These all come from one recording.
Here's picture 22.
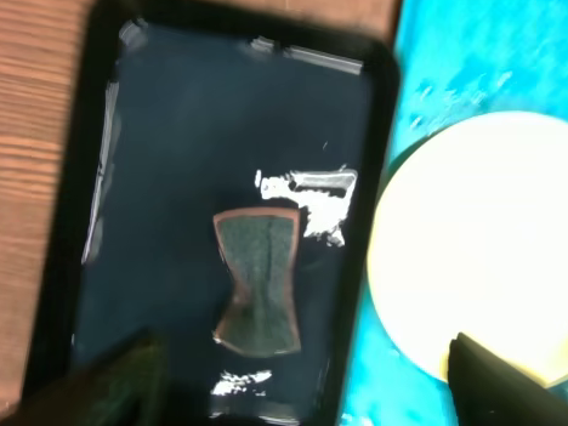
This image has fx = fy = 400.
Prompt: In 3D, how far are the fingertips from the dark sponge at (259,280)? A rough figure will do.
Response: 0.16 m

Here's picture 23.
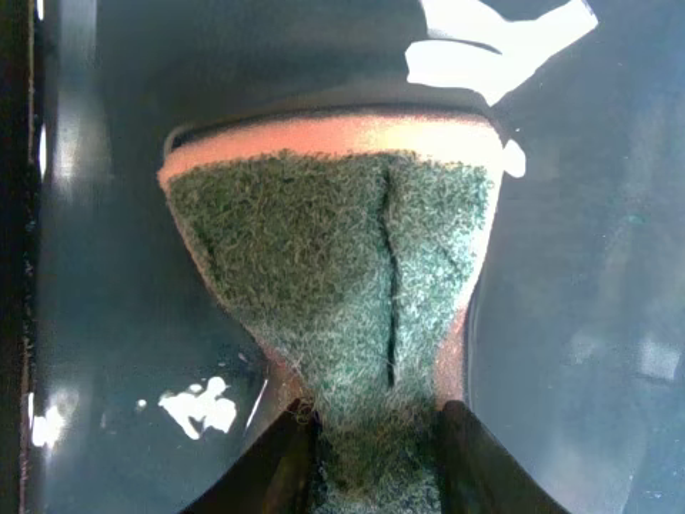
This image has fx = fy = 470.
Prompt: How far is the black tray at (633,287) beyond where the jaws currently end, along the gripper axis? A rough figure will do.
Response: 0.02 m

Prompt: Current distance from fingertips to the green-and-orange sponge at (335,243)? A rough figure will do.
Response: 0.04 m

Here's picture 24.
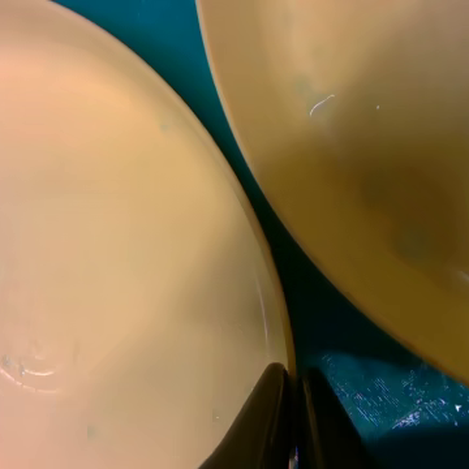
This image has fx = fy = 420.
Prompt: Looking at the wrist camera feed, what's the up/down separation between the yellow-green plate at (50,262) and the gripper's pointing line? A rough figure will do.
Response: up by 0.01 m

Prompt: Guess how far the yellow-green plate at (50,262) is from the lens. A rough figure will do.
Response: 0.13 m

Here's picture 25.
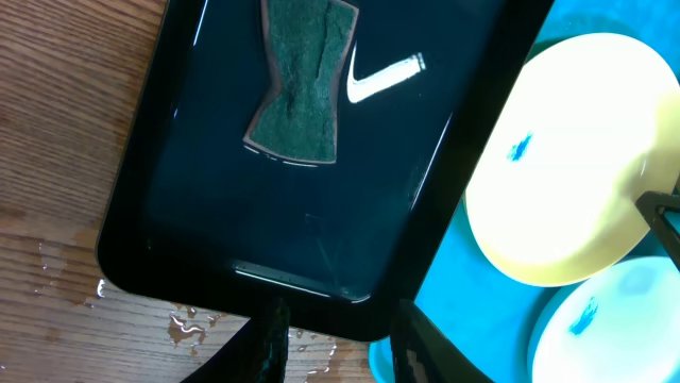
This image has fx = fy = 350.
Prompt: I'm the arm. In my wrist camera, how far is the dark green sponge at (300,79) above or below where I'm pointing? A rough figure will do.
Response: up by 0.04 m

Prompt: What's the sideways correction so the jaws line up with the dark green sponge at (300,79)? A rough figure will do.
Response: left by 0.02 m

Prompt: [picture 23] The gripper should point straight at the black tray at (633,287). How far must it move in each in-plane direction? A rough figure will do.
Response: right by 0.06 m, up by 0.02 m

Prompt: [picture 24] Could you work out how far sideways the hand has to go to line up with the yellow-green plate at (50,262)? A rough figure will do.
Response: left by 0.07 m

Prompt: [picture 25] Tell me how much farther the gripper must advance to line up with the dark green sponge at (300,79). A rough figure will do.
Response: 0.13 m

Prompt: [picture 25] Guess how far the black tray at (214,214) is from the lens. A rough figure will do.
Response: 0.22 m

